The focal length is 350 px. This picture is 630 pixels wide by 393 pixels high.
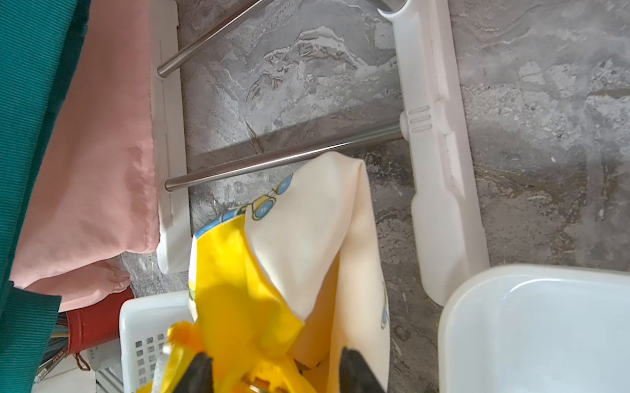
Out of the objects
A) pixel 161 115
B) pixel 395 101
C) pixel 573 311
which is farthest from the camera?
pixel 161 115

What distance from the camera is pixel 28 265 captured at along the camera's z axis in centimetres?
34.0

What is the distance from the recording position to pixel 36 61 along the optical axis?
203 mm

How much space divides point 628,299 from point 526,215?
2.47 inches

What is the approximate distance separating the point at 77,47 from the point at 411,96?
0.248 meters

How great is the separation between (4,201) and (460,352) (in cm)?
29.5

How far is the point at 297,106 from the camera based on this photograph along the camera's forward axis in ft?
1.200

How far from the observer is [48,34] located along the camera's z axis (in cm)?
20.2

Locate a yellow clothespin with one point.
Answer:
(260, 384)

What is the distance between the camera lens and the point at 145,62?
13.64 inches

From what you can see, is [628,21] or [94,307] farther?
[94,307]

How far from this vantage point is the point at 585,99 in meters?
0.225

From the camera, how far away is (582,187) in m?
0.231

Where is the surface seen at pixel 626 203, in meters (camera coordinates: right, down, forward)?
(0.175, 0.002, 0.219)

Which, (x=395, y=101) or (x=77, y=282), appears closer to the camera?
(x=395, y=101)

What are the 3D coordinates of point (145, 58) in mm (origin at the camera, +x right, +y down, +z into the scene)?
(-181, -137, 344)

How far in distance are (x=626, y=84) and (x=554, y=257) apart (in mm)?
102

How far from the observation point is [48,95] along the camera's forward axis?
0.696 ft
